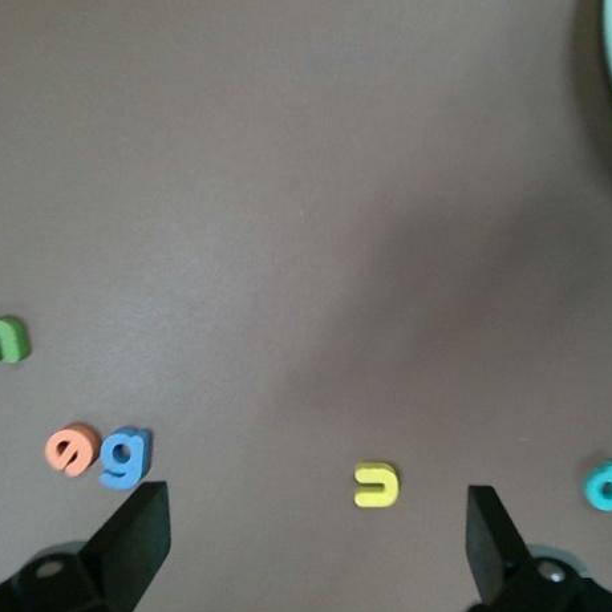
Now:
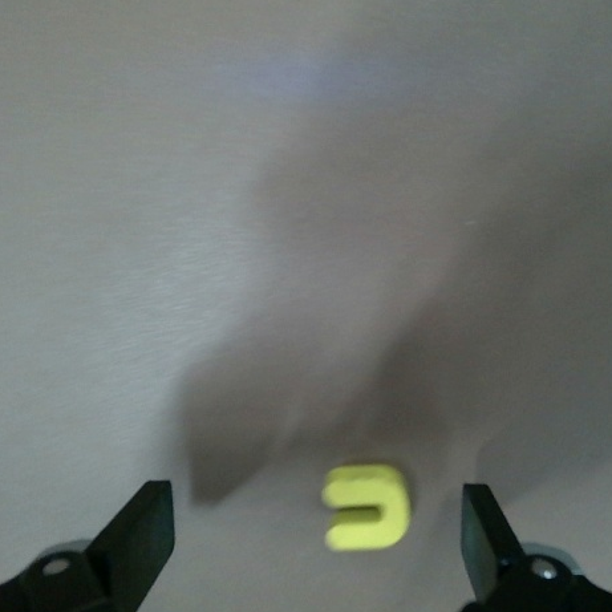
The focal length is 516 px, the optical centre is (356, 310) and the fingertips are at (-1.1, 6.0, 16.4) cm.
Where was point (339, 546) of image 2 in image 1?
[361, 504]
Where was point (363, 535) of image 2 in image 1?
[374, 499]
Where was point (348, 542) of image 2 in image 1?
[366, 502]
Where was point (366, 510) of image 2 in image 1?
[377, 486]
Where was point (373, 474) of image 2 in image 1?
[381, 467]
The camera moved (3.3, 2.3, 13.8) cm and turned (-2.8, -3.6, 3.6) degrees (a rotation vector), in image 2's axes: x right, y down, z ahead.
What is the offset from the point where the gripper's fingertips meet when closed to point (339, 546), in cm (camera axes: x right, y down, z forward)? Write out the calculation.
Same point in image 1: (361, 504)
Lens distortion: small
With the camera's turn undone = (361, 504) rotated by (2.8, 3.6, -3.6) degrees = (404, 475)
Disparity in y = 475 − 546 = -71 px
Pixels from centre = 475 − 310 = 165 px
Depth = (focal length × move down − pixels from centre × move ahead) / disparity = (516 × 2.3 − 165 × 13.8) / (-71) = (1186.8 − 2277) / (-71) = -1090.2 / (-71) = 15.4 cm
Right of the camera = (x − centre x) × depth / focal length = (339 − 356) × 15.4 / 516 = -0.5 cm
Down from the camera = (y − centre y) × depth / focal length = (546 − 310) × 15.4 / 516 = 7.0 cm
From the fingertips = (right, down, depth) − fingertips = (-0.5, 7.0, 15.4) − (-1.1, 6.0, 16.4) = (0.6, 1.0, -1.0) cm
If I closed now, would that point be between the fingertips? maybe
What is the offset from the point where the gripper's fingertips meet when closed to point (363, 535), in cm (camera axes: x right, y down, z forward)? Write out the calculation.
Same point in image 1: (374, 499)
Lens distortion: small
With the camera's turn undone = (374, 499) rotated by (2.8, 3.6, -3.6) degrees = (417, 469)
Disparity in y = 469 − 535 = -66 px
Pixels from centre = 469 − 310 = 159 px
Depth = (focal length × move down − pixels from centre × move ahead) / disparity = (516 × 2.3 − 159 × 13.8) / (-66) = (1186.8 − 2194.2) / (-66) = -1007.4 / (-66) = 15.3 cm
Right of the camera = (x − centre x) × depth / focal length = (363 − 356) × 15.3 / 516 = 0.2 cm
Down from the camera = (y − centre y) × depth / focal length = (535 − 310) × 15.3 / 516 = 6.7 cm
From the fingertips = (right, down, depth) − fingertips = (0.2, 6.7, 15.3) − (-1.1, 6.0, 16.4) = (1.3, 0.7, -1.1) cm
If I closed now, would that point be between the fingertips? yes
